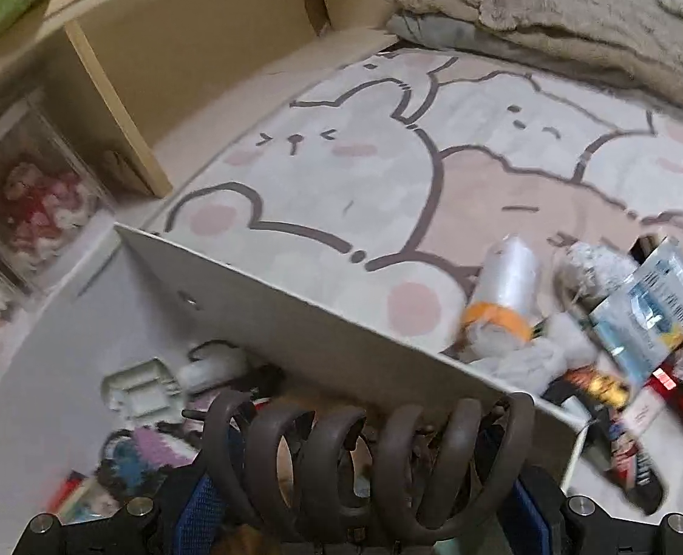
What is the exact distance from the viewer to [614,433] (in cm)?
16.5

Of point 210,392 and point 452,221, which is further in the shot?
point 452,221

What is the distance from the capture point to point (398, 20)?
0.637 meters

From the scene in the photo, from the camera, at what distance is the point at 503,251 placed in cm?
25.2

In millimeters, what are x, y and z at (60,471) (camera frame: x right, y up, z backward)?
(-211, -130, -190)

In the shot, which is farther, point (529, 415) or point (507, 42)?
point (507, 42)

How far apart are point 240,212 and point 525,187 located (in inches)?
11.44

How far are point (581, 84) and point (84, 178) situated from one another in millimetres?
739

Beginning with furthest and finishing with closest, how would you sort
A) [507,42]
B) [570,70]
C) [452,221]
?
[507,42]
[570,70]
[452,221]

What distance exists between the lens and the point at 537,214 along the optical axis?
0.319 m

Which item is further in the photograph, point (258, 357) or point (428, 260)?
point (428, 260)

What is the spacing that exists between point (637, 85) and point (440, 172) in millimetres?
462

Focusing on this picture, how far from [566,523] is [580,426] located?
38 mm

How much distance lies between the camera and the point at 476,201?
0.339 meters

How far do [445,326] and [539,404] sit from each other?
16.2cm

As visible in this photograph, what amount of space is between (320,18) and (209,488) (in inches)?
40.50

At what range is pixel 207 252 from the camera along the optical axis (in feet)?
1.143

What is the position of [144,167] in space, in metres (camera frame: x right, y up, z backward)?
(-0.221, 0.130, -0.371)

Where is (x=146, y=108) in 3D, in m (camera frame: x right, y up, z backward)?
(-0.347, 0.313, -0.559)

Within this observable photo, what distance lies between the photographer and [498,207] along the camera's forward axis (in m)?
0.330

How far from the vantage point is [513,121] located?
41.9 cm

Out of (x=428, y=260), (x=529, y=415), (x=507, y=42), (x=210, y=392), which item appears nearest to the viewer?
(x=529, y=415)

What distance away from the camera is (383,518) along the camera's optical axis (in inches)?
2.97
